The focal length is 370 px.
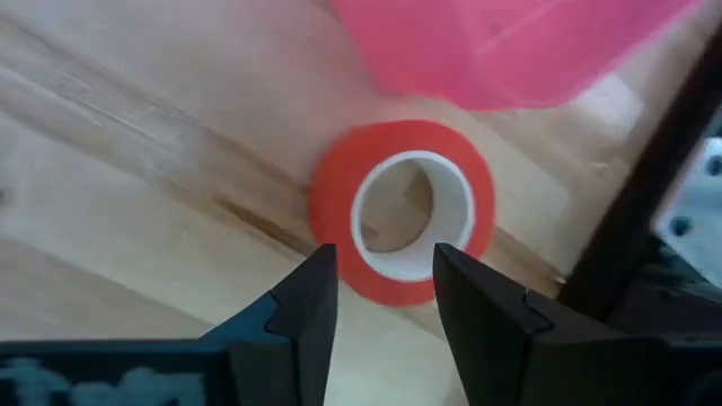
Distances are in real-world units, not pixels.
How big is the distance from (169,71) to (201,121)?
0.017 metres

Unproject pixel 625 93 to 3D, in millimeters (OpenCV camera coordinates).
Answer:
(121, -49, 165)

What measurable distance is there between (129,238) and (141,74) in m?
0.052

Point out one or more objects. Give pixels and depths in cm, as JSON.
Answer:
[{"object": "red tape roll", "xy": [402, 214], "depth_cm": 14.4}, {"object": "pink bin", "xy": [509, 45], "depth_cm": 14.5}]

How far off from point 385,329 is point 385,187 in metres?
0.059

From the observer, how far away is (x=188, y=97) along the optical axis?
116mm

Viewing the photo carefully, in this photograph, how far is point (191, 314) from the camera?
5.04 inches

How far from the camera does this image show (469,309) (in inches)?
3.40

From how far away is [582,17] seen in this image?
14.9 centimetres

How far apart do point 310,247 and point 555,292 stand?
0.119 metres

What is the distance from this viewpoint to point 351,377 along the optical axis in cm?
15.0

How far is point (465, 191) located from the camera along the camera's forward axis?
0.429ft

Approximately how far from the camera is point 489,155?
0.151 m

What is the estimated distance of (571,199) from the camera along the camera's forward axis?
16.7cm

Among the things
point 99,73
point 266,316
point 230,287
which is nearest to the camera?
point 266,316

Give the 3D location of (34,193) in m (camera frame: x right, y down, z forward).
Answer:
(-0.097, -0.002, 0.109)

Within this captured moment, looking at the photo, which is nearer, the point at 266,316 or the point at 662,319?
the point at 266,316

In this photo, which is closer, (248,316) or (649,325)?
(248,316)
